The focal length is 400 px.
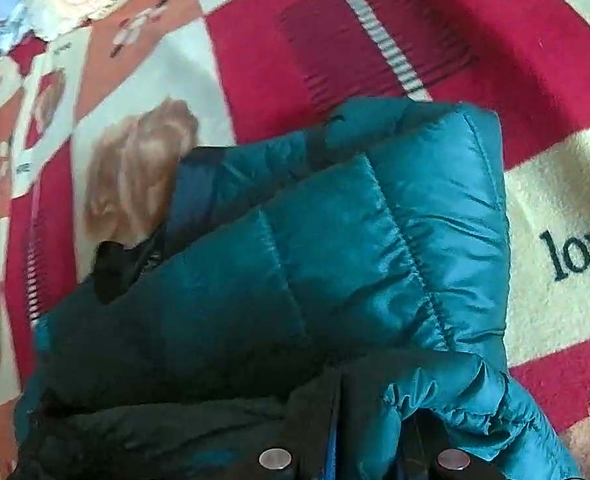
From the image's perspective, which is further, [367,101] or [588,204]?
[367,101]

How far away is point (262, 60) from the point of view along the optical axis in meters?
0.319

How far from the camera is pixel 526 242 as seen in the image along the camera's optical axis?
0.614ft

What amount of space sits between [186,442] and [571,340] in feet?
0.617

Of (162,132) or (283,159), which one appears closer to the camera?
(283,159)

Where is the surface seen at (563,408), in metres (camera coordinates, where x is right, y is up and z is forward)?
(0.133, -0.083, 0.157)

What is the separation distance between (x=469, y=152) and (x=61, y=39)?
0.852 m

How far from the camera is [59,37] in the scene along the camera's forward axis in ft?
2.206

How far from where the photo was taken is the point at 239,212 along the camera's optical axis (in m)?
0.253

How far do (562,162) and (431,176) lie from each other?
8.2 centimetres

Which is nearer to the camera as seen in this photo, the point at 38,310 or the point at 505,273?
the point at 505,273

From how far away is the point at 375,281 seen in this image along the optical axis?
167 millimetres

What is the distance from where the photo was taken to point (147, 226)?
351 mm

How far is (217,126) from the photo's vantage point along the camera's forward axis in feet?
1.072

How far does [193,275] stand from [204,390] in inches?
2.45

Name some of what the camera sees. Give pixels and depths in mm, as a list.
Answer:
- teal puffer jacket (350, 259): 174 mm

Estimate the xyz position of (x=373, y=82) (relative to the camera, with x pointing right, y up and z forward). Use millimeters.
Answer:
(50, 108, 259)

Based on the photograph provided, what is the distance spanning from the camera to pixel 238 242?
207 mm
